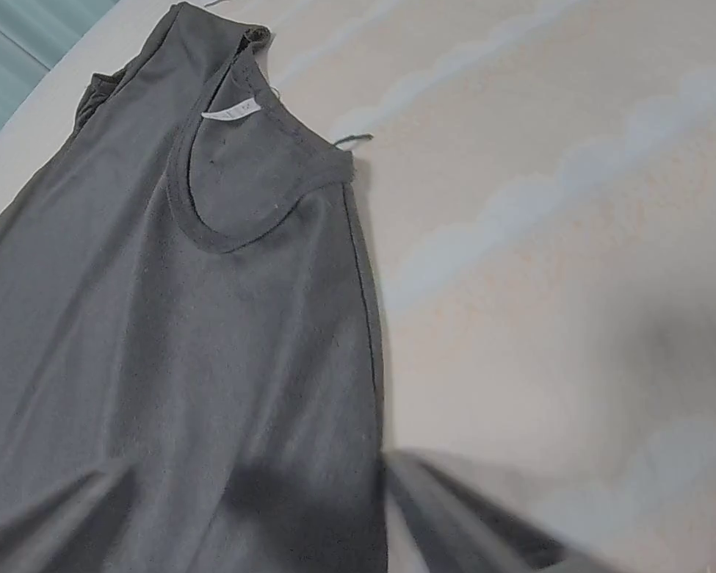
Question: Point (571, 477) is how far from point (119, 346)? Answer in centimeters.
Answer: 17.4

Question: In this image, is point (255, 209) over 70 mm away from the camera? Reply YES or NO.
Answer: YES

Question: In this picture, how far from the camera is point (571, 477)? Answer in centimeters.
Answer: 8.5

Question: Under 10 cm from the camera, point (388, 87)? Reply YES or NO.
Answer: NO

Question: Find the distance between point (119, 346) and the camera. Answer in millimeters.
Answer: 150

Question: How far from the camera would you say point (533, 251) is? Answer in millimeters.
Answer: 109

